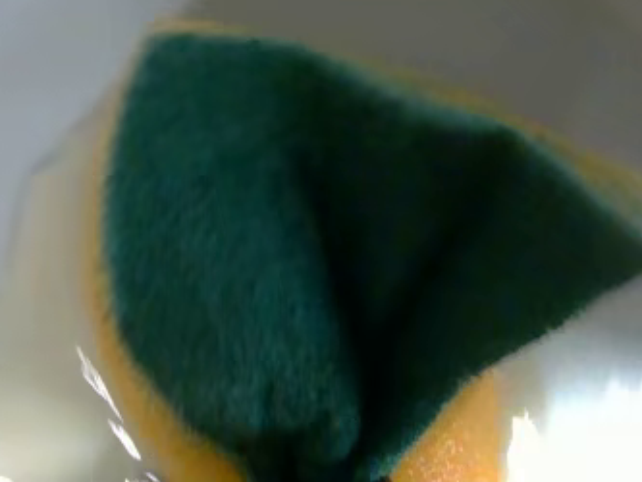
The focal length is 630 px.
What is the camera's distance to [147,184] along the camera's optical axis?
0.321 feet

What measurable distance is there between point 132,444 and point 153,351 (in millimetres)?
15

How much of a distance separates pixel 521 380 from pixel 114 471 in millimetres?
71

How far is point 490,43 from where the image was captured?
0.363 ft

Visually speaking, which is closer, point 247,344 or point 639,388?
point 247,344

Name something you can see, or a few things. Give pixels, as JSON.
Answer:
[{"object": "yellow-and-green sponge", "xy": [340, 295]}]

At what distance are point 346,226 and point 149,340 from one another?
3.7 centimetres

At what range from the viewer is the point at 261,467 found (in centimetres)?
9.5

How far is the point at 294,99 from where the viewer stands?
10.2cm

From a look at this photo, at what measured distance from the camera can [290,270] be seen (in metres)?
0.099

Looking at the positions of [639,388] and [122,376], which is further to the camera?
[639,388]

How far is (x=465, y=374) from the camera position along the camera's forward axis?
106 millimetres

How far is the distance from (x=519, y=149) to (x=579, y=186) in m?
0.015

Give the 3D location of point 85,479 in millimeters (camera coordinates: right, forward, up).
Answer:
(-36, 95, -37)

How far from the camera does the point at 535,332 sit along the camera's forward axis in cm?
11.2

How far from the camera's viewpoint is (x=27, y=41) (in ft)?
0.305

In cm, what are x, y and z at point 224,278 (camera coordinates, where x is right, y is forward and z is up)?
(-1.5, 9.8, -0.6)
